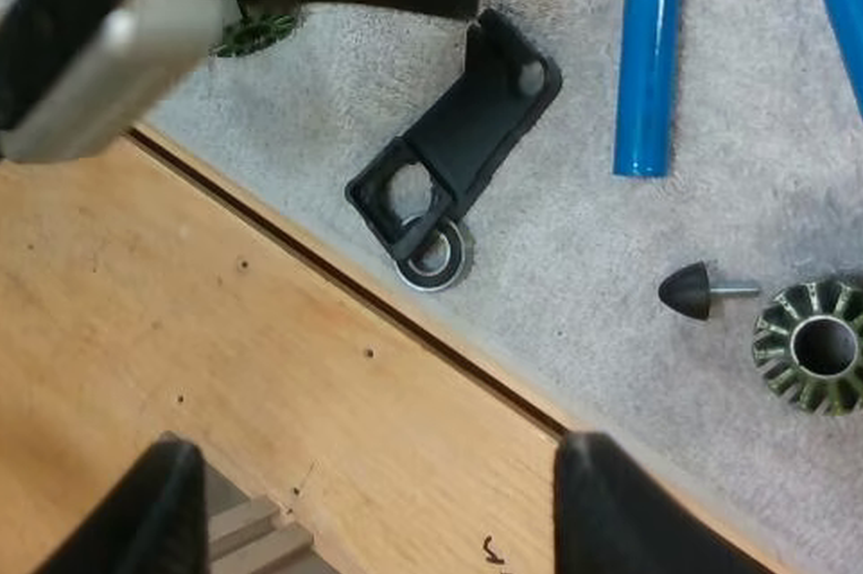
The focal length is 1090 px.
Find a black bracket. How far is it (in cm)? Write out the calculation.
Position in the image: (462, 153)
Endpoints: (377, 237), (526, 44)
Span in the image = √((526 − 377)² + (237 − 44)²) = 244 px
Actual span ≈ 9.1 cm
Distance from the camera = focal length × actual span ÷ span in the image = 1090 × 9.1 ÷ 244 = 40.7 cm
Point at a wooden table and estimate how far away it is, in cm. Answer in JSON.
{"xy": [185, 350], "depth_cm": 48.5}
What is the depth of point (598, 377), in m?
0.39
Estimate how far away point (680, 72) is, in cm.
38.3
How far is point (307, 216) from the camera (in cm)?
45.6
